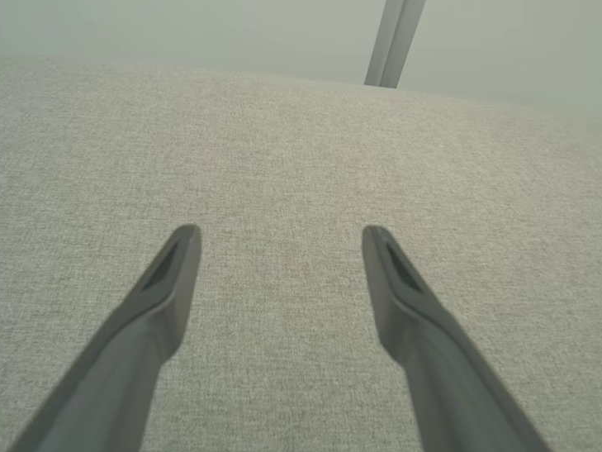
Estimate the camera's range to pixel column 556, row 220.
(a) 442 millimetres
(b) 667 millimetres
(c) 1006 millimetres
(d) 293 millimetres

d

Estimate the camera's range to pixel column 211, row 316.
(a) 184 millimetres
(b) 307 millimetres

a

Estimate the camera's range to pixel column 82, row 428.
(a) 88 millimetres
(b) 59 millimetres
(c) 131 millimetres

b

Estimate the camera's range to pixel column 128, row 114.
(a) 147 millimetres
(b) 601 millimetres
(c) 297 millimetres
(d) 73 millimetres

c

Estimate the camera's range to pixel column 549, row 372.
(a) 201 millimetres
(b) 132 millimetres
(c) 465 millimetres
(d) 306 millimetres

a

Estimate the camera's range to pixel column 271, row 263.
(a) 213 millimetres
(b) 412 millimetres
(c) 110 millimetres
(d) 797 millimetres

a

